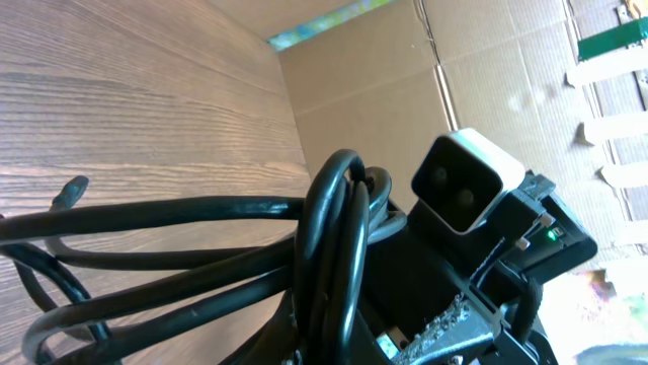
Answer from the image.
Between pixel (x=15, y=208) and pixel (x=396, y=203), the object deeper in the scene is pixel (x=396, y=203).
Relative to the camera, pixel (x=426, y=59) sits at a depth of 87.3 centimeters.
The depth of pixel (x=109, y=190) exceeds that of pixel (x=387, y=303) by 22.6 centimeters.
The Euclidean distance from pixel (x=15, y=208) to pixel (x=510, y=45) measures 97.4 centimeters.
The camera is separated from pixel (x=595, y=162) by 76.5 centimeters.
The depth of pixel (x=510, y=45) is 80.6 centimeters.
